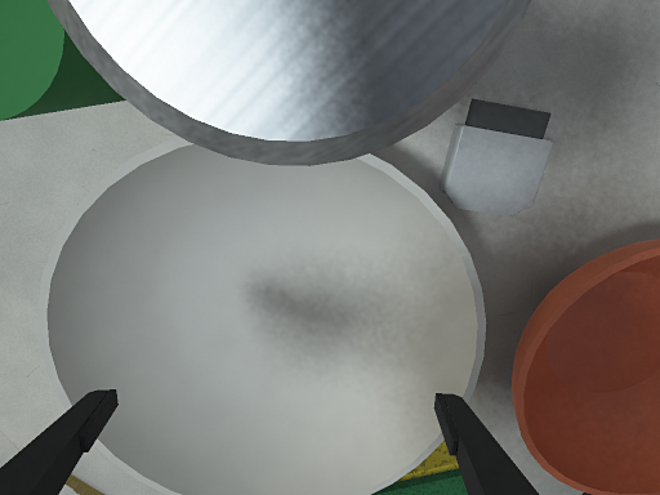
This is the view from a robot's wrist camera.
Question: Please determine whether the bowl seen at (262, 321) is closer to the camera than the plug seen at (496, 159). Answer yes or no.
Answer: No

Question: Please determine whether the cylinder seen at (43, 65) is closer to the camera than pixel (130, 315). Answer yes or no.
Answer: Yes

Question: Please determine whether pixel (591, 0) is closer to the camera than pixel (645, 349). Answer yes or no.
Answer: Yes

